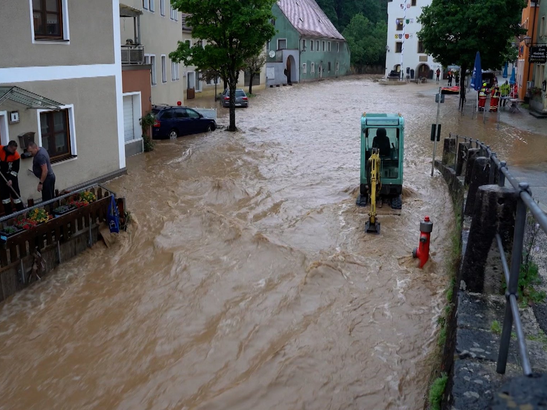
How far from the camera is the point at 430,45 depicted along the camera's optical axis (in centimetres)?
3832

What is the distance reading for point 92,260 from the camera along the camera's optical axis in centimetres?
1099

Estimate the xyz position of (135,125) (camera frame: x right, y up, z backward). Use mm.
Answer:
(-4812, 2766, -20771)

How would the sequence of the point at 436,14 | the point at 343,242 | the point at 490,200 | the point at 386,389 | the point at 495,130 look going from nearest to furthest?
the point at 490,200, the point at 386,389, the point at 343,242, the point at 495,130, the point at 436,14

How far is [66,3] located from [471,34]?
28.8 m

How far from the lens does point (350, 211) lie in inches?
563

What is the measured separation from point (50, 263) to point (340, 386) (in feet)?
18.7

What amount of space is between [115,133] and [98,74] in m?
1.81

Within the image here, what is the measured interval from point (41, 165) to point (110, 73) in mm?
5045

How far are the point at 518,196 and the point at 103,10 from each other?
14220mm

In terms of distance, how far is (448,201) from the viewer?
49.3 ft

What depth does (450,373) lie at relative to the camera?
4681 mm

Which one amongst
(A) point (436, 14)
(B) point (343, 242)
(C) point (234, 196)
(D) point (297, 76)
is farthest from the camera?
(D) point (297, 76)

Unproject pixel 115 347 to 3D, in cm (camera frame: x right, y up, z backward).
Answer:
(-214, -193, -805)

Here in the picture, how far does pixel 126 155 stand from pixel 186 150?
8.82 ft

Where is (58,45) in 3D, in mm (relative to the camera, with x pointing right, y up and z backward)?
(-4943, 3661, -13638)

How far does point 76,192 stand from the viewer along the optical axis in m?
11.1

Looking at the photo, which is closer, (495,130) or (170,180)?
(170,180)

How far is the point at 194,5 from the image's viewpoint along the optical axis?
83.9 ft

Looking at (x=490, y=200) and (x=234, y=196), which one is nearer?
(x=490, y=200)

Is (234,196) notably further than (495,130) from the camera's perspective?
No

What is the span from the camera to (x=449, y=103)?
4190 centimetres

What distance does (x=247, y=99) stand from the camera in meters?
42.3
